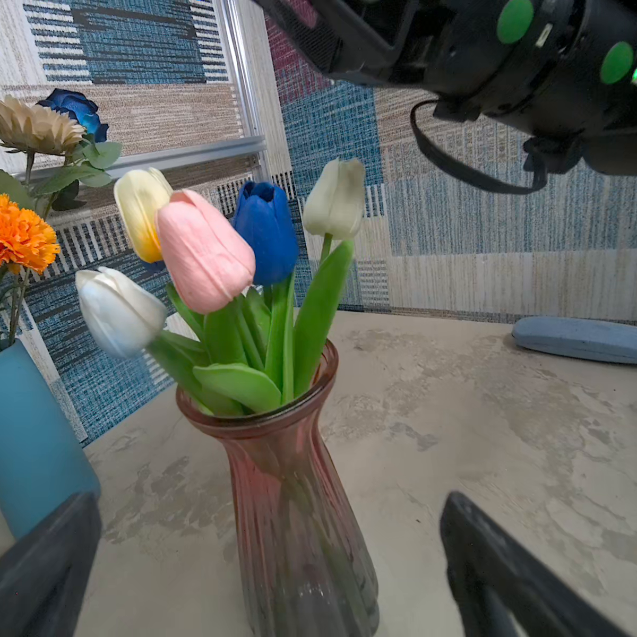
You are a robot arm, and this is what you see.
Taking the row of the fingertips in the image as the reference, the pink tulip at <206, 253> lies above it.
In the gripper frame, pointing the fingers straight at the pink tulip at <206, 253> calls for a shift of 2.1 cm to the left and 4.5 cm up.
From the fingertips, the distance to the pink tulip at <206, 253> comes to 8.2 cm.
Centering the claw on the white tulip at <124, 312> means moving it 6.2 cm to the left and 1.3 cm up.
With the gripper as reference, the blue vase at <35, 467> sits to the left.
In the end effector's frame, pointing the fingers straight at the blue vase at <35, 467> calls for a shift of 24.8 cm to the left and 23.4 cm down.
